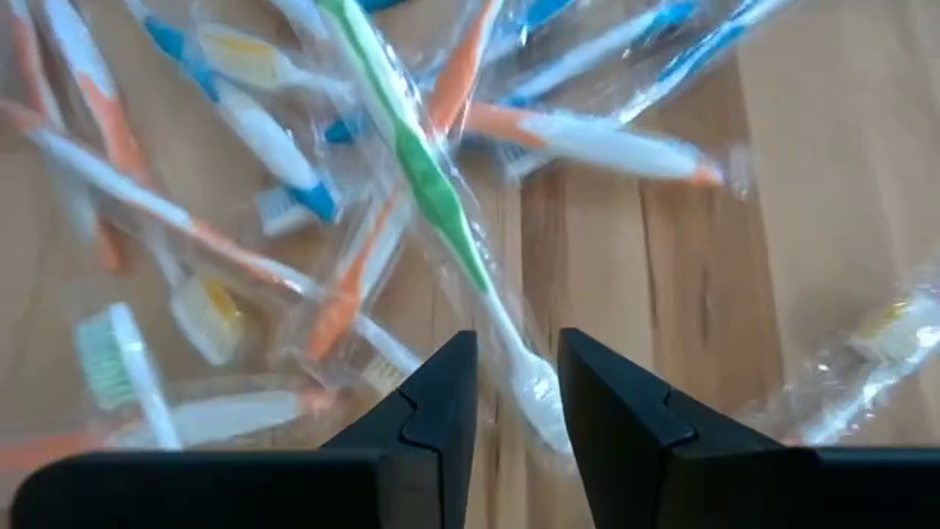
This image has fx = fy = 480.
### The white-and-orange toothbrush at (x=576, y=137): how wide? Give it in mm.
I'd estimate 16 mm.

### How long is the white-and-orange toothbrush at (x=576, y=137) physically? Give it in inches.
I'd put the white-and-orange toothbrush at (x=576, y=137) at 3.5 in.

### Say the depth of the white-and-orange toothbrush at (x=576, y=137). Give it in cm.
Estimated at 16.0 cm.

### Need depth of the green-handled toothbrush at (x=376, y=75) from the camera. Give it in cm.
Roughly 15.0 cm.

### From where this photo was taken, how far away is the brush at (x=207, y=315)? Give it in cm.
Looks like 15.7 cm.

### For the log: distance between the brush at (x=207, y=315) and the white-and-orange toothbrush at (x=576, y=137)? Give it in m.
About 0.136 m, straight-line.

